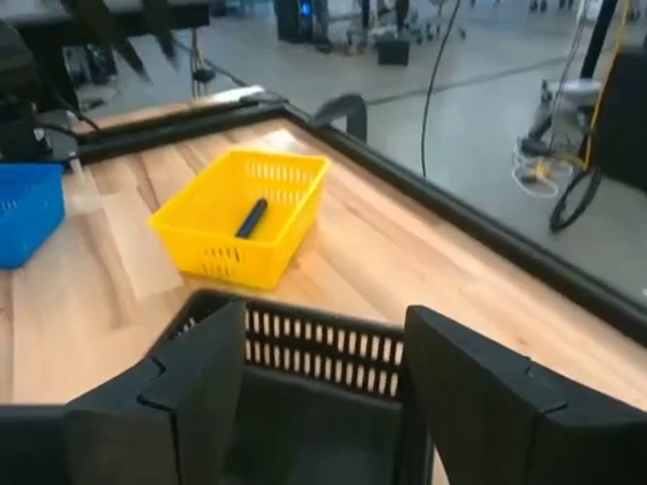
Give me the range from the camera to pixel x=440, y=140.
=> Around 8.5 feet.
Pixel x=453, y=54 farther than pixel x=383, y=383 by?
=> Something like 12.7 feet.
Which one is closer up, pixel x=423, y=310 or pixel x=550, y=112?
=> That would be pixel x=423, y=310.
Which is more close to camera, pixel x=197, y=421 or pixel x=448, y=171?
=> Pixel x=197, y=421, I think.
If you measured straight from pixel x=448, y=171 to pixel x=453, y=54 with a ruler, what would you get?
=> Roughly 7.8 feet.
